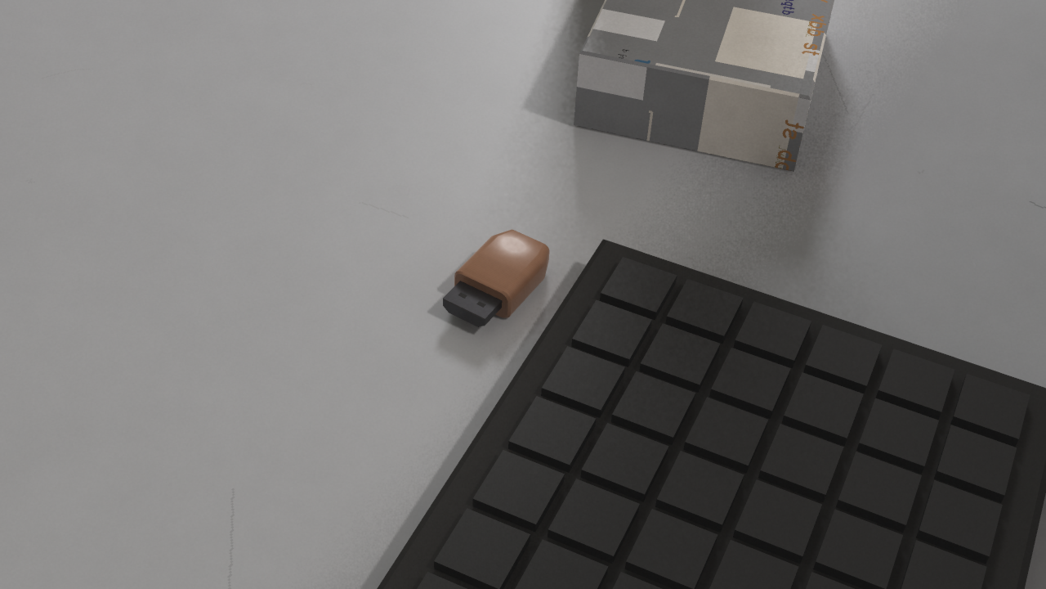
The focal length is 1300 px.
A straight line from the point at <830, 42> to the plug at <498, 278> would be eighteen centimetres long.
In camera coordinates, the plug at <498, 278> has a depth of thirty-six centimetres.
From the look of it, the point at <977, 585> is twenty-nine centimetres from the camera.
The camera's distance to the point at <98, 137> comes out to forty-two centimetres.
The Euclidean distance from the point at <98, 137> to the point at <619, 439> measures twenty-one centimetres.
